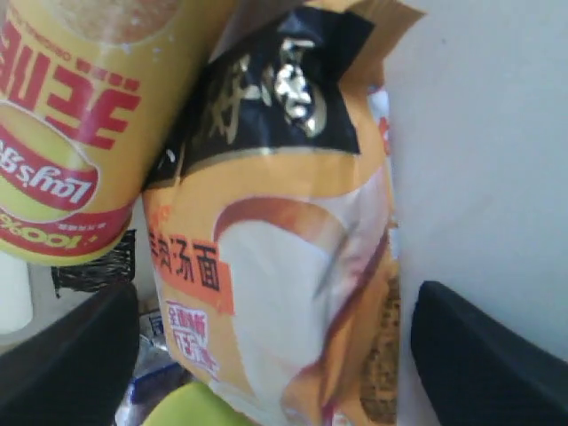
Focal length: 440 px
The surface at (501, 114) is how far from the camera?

roughly 10.2 cm

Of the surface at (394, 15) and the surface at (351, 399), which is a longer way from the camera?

the surface at (351, 399)

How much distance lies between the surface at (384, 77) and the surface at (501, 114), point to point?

roughly 3.8 cm

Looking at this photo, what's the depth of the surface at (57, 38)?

roughly 13.3 cm

